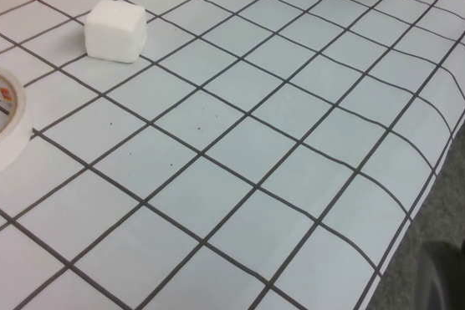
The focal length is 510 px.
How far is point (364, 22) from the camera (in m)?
0.455
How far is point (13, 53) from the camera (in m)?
0.360
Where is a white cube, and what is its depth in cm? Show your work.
Pixel: (115, 30)
Edges: (84, 25), (146, 35)
Span in pixels = sqrt((146 - 84)^2 + (35 - 25)^2) = 63 px
True span ≈ 4.5 cm
Distance = focal length * true span / span in pixels = 510 * 4.5 / 63 = 36.4 cm
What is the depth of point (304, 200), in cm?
28.9
